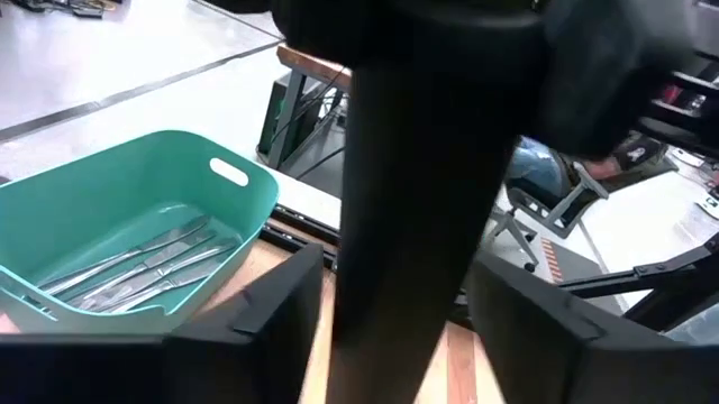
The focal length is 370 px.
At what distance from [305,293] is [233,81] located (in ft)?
11.50

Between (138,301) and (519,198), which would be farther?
(519,198)

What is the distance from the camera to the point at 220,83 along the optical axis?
3084 mm

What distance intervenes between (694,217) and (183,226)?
585.1 cm

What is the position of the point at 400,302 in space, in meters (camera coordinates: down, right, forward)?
(0.021, 0.008, 0.080)

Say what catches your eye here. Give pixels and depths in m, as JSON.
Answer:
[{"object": "teal tub", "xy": [243, 225], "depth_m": 0.529}]

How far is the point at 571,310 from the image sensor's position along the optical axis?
0.220 feet

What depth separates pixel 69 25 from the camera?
113.87 inches

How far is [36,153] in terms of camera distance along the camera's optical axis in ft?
5.66

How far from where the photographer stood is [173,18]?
12.740 ft

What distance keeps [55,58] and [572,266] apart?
12.797ft

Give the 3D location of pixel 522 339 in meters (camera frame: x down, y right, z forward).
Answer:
(0.027, 0.033, 0.074)

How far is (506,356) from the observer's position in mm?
81

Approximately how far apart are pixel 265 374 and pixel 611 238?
396.2cm

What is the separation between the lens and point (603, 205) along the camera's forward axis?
3840 mm

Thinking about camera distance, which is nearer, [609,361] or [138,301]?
[609,361]

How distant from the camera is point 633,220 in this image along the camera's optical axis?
149.53 inches

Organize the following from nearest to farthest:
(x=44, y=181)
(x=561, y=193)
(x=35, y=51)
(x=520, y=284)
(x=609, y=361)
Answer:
(x=609, y=361) < (x=520, y=284) < (x=44, y=181) < (x=561, y=193) < (x=35, y=51)
